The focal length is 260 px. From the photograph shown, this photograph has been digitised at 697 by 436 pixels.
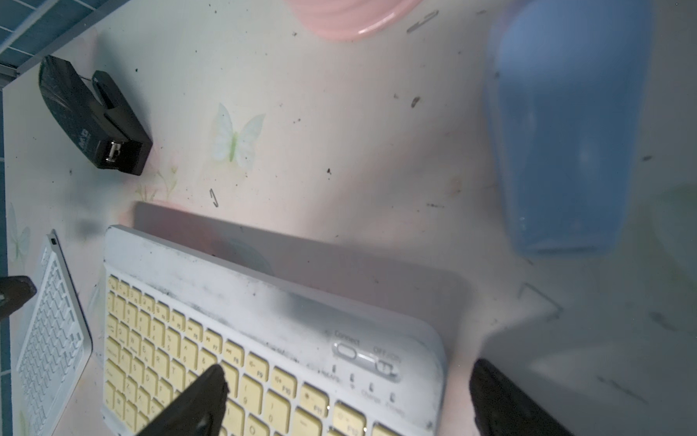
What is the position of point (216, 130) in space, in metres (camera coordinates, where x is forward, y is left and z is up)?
(0.167, 0.085, 0.052)

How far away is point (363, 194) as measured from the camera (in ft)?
0.395

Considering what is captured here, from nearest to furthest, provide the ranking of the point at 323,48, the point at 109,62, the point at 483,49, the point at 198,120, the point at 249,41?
the point at 483,49
the point at 323,48
the point at 249,41
the point at 198,120
the point at 109,62

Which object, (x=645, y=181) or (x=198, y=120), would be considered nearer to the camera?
(x=645, y=181)

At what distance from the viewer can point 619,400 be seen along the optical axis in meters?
0.081

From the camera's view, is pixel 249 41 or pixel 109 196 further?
pixel 109 196

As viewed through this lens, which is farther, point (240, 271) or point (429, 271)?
point (240, 271)

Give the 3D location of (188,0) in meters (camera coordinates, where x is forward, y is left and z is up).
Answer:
(0.181, 0.111, 0.140)

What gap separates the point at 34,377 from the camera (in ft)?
1.124

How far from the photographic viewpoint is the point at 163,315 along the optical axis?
163 mm

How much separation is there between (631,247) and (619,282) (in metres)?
0.010

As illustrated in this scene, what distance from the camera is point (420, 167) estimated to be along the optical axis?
0.109 metres

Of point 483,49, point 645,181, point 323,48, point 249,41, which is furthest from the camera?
point 249,41

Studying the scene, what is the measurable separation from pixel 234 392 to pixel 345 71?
16.1cm

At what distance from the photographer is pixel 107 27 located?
9.27 inches

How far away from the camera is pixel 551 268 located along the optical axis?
8.9 centimetres

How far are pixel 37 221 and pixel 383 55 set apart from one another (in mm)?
482

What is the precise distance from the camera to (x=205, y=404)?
7.9 centimetres

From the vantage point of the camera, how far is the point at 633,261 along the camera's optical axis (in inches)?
3.16

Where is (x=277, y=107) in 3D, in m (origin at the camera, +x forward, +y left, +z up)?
(0.144, 0.039, 0.057)

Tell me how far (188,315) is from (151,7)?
219 millimetres

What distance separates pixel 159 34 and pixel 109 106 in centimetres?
7.1

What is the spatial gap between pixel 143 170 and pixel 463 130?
0.769 ft
